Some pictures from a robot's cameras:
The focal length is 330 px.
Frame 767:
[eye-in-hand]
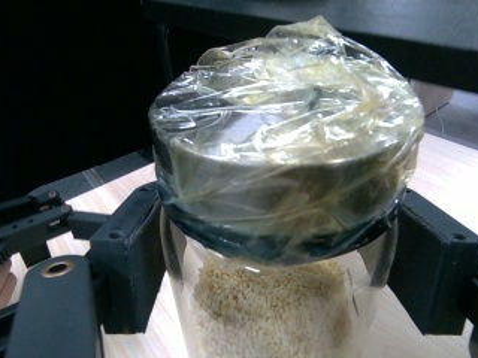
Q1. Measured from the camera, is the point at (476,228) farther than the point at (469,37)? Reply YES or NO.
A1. YES

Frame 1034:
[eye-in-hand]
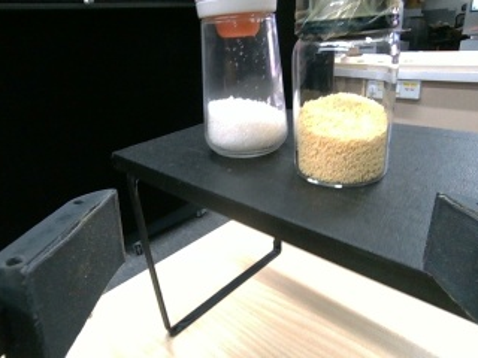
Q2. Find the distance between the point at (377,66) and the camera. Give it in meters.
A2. 0.170 m

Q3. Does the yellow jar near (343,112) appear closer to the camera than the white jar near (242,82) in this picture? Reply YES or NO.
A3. YES

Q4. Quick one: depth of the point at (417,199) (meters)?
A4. 0.176 m

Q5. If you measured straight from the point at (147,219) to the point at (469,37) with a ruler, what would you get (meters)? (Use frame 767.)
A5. 0.134 m

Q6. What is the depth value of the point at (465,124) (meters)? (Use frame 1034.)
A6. 1.373 m

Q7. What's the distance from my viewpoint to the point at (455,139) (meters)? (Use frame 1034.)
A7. 0.253 m

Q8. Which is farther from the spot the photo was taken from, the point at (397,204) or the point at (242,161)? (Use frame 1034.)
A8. The point at (242,161)

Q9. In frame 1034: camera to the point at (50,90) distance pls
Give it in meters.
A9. 1.003 m

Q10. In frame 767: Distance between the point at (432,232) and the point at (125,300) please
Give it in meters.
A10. 0.067 m

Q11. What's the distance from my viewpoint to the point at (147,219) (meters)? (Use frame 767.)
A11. 0.074 m

